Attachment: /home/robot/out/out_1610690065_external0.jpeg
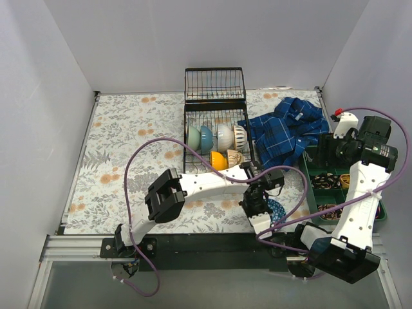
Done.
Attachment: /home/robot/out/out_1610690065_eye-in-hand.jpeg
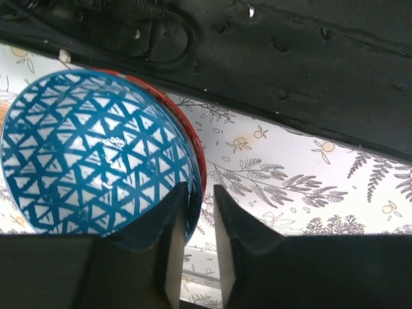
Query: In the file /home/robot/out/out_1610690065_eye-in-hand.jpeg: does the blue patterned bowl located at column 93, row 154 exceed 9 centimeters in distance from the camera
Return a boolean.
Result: True
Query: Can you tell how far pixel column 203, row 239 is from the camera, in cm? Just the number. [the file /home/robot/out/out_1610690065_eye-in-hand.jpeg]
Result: 23.3
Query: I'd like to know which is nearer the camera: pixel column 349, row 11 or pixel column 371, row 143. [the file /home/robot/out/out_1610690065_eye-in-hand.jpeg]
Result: pixel column 349, row 11
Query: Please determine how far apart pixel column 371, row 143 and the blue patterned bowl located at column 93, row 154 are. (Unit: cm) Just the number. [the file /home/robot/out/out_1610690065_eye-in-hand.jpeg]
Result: 19.4
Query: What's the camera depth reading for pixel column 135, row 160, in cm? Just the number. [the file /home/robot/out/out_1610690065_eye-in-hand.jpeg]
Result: 17.1
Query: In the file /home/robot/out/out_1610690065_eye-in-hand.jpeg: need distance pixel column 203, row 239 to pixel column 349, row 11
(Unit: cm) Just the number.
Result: 20.0
